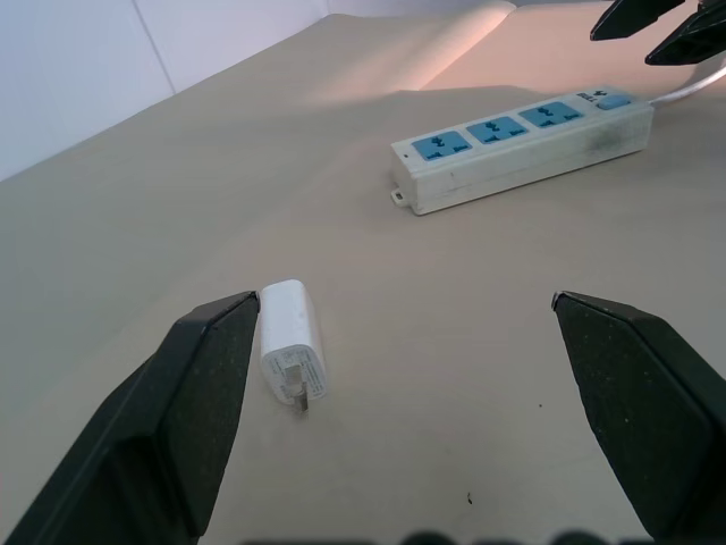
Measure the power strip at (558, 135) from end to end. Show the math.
Physical size ≈ 18.4 cm
Edges: (396, 182), (652, 109)
Size in pixels = sqrt((652 - 396)^2 + (182 - 109)^2) = 266 px
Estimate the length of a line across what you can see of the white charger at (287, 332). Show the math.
Physical size ≈ 6.7 cm
Edges: (279, 282), (300, 409)
Size in pixels = sqrt((300 - 279)^2 + (409 - 282)^2) = 129 px
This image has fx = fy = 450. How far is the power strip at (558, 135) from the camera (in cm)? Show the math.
Distance = focal length * physical size / size in pixels = 450 * 18.4 / 266 = 31.1 cm
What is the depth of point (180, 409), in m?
0.063
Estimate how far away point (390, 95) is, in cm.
52.5
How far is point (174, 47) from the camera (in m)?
0.674
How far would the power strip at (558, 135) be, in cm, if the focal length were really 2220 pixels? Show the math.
Distance = focal length * physical size / size in pixels = 2220 * 18.4 / 266 = 153.6 cm
